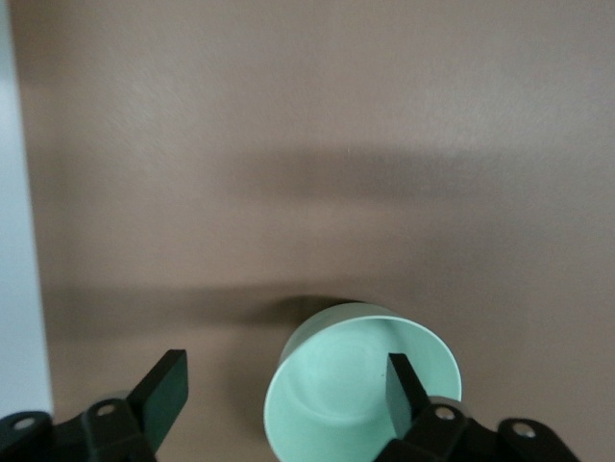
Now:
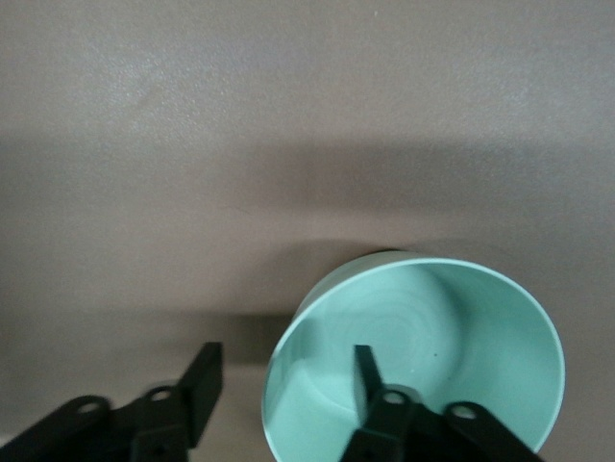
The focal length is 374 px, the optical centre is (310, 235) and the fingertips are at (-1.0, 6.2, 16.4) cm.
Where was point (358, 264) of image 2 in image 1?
[334, 313]
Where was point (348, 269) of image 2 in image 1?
[326, 317]
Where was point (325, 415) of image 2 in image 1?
[304, 419]
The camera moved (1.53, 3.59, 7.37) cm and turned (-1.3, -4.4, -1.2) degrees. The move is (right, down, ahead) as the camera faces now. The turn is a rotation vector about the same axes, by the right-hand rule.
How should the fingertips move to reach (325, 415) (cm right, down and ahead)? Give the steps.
Same point in image 1: (304, 419)
Lens distortion: small
Without the rotation = (304, 419) rotated by (1.3, 4.4, 1.2) degrees = (329, 409)
Shift in y = 409 − 415 = -6 px, too small to triangulate
Depth by eye ≈ 18.6 cm
Right of the camera = (x − centre x) × depth ÷ focal length = (325 − 310) × 18.6 ÷ 374 = 0.7 cm
Down from the camera = (y − centre y) × depth ÷ focal length = (415 − 235) × 18.6 ÷ 374 = 9.0 cm
From the fingertips = (right, down, depth) − fingertips = (0.7, 9.0, 18.6) − (-1.0, 6.2, 16.4) = (1.7, 2.8, 2.2) cm
Would the fingertips close on that exact spot? no
